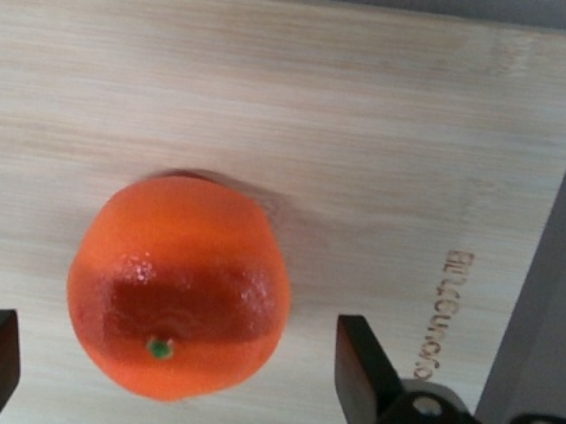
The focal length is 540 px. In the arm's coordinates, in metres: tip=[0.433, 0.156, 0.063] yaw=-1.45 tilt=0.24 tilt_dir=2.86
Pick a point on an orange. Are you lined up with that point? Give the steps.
Orange: at (181, 293)
Going straight down, the gripper lands at: (178, 344)
Gap right in the picture ≈ 0.002 m
Gap up in the picture ≈ 0.017 m
Picture right, in the arm's axes = (cos(yaw), sin(yaw)) = (cos(-1.45), sin(-1.45)) = (0.121, -0.993)
Picture up, in the arm's axes = (-sin(yaw), cos(yaw)) = (0.993, 0.121)
Move = gap right * picture right + gap up * picture up = 0.002 * (0.121, -0.993) + 0.017 * (0.993, 0.121) = (0.017, 0.000) m
Target = tip + move = (0.433, 0.156) + (0.017, 0.000) = (0.450, 0.156) m
Distance to move = sqrt(0.017^2 + 0.000^2) = 0.017 m
Lined up (within 0.02 m)? 0.017 < 0.02, so yes
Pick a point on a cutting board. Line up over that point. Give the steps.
Cutting board: at (400, 141)
Going straight down, the gripper lands at: (178, 344)
Gap right in the picture ≈ 0.074 m
Gap up in the picture ≈ 0.048 m
Picture right, in the arm's axes = (cos(yaw), sin(yaw)) = (cos(-1.45), sin(-1.45)) = (0.121, -0.993)
Picture up, in the arm's axes = (-sin(yaw), cos(yaw)) = (0.993, 0.121)
Move = gap right * picture right + gap up * picture up = 0.074 * (0.121, -0.993) + 0.048 * (0.993, 0.121) = (0.057, -0.068) m
Target = tip + move = (0.433, 0.156) + (0.057, -0.068) = (0.490, 0.088) m
Distance to move = sqrt(0.057^2 + (-0.068)^2) = 0.089 m
Lined up already (within 0.02 m)? 0.089 >= 0.02, so no
